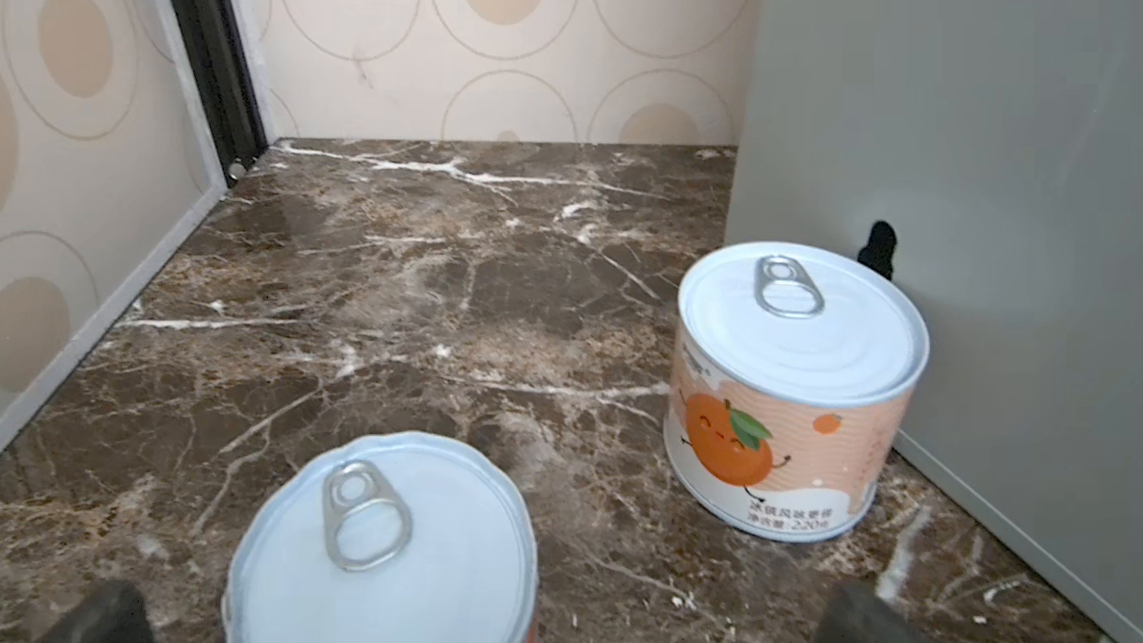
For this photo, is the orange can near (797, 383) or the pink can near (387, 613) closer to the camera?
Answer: Looking at the orange can near (797, 383) and the pink can near (387, 613), what sits nearer the lens is the pink can.
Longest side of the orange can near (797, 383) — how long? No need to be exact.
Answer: At full length, the orange can near (797, 383) measures close to 4 in.
